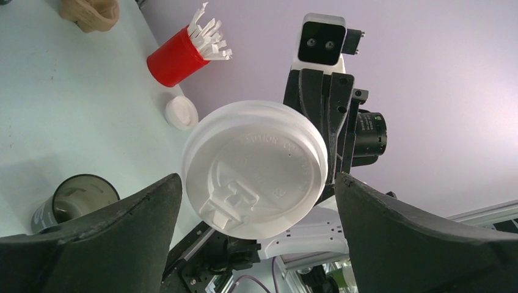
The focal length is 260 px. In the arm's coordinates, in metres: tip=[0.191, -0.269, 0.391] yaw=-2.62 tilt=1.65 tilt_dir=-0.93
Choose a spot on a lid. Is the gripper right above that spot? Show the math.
Lid: at (253, 168)
Spot straight below the gripper: (257, 178)
Error right in the picture: about -0.007 m
Error up in the picture: about 0.003 m
Picture right, in the arm's axes = (cos(yaw), sin(yaw)) = (cos(-2.62), sin(-2.62)) = (-0.867, -0.498)
Picture up, in the arm's axes = (-sin(yaw), cos(yaw)) = (0.498, -0.867)
Move = error right * picture right + error up * picture up = -0.007 * (-0.867, -0.498) + 0.003 * (0.498, -0.867) = (0.008, 0.001) m
Target = tip + move = (0.191, -0.269) + (0.008, 0.001) = (0.199, -0.268) m
Distance to move = sqrt(0.008^2 + 0.001^2) = 0.008 m
Lined up (within 0.02 m)? 0.008 < 0.02, so yes
